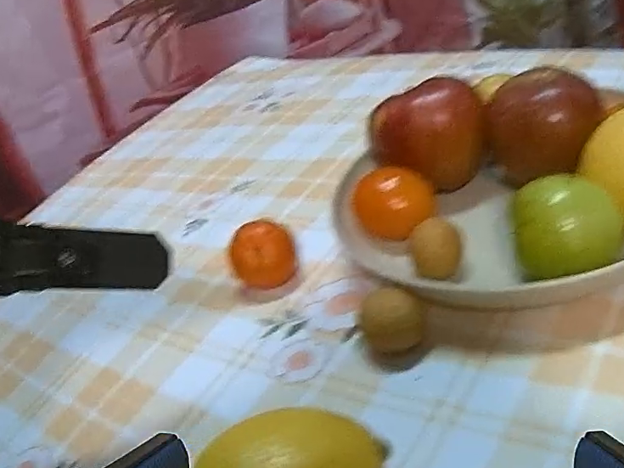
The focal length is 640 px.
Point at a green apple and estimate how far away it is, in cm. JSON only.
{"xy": [569, 223], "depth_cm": 23.7}
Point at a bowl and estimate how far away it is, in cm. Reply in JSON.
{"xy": [484, 239], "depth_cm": 30.6}
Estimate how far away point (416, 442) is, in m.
0.23
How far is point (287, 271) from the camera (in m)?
0.32
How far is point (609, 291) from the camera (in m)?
0.26
